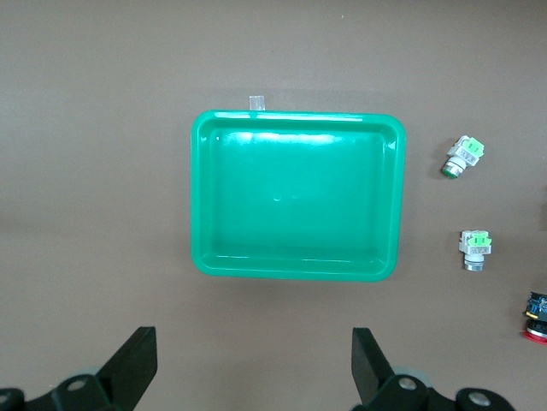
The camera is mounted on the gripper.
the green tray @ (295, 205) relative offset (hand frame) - 1.6 inches right, 1.3 inches up, 15.4 inches forward
